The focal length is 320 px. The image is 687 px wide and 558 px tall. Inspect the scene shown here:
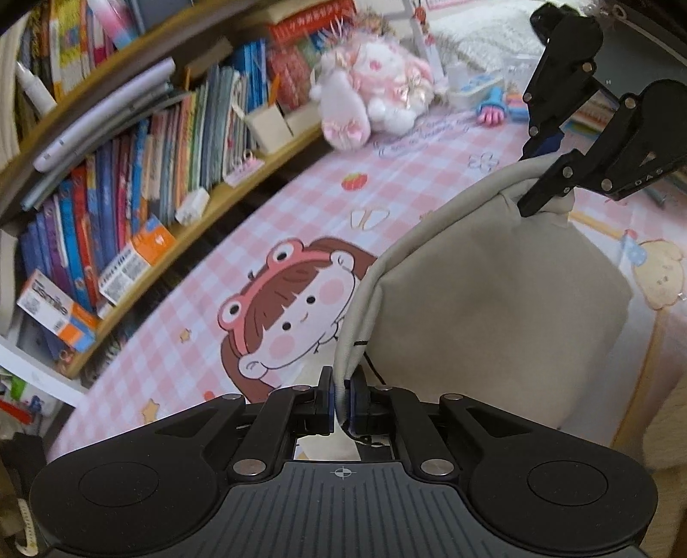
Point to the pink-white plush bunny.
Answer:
(369,99)

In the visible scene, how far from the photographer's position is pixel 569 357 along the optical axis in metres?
0.157

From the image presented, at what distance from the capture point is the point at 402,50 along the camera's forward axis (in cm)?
41.3

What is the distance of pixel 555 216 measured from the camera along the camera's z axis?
0.542 ft

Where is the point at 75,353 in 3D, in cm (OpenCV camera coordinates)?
(-44.6, 9.5, 38.6)

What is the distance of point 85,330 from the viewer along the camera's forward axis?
0.367 metres

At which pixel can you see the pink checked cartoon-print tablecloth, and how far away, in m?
[300,206], 0.429 m

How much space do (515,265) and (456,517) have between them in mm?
145

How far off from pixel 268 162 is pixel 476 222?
0.410m

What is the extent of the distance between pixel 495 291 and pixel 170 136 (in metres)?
0.496

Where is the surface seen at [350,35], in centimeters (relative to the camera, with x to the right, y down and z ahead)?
(0.9, -40.4, 37.7)

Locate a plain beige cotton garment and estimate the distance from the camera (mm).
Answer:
(494, 292), 154 mm

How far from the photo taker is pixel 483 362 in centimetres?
15.5

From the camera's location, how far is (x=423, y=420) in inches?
3.08

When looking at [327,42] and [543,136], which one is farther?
[327,42]

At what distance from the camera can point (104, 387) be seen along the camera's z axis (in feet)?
1.234

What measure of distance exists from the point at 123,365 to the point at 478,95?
2.303 feet

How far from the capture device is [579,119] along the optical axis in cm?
32.9

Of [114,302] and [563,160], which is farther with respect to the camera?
[114,302]

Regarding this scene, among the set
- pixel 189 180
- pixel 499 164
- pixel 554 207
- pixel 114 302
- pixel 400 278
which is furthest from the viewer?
pixel 189 180
